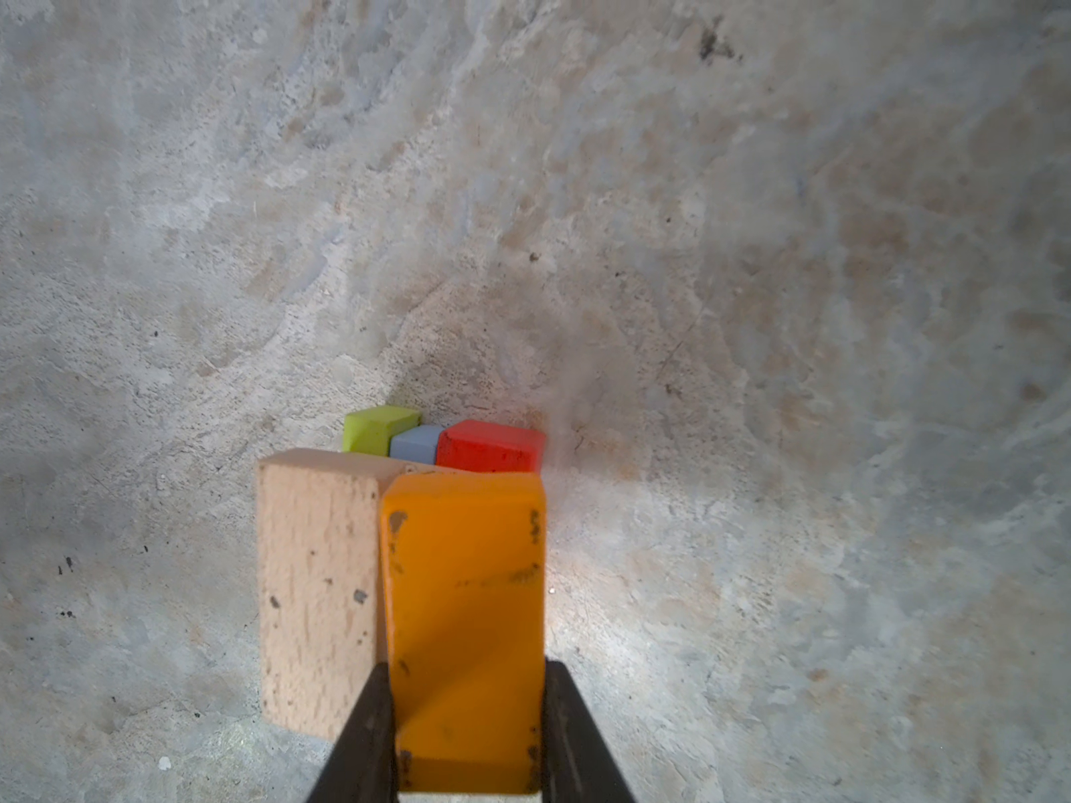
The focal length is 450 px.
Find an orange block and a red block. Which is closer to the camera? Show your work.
Orange block: at (462, 525), depth ≈ 7.8 cm
Red block: at (475, 447), depth ≈ 13.0 cm
Comparison: 7.8 < 13.0
Answer: orange block
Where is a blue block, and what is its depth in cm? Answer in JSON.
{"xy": [412, 447], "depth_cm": 13.6}
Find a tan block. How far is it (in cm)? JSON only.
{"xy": [318, 497], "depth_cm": 9.3}
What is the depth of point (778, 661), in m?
0.146
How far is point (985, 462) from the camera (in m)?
0.125
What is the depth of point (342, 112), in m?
0.156
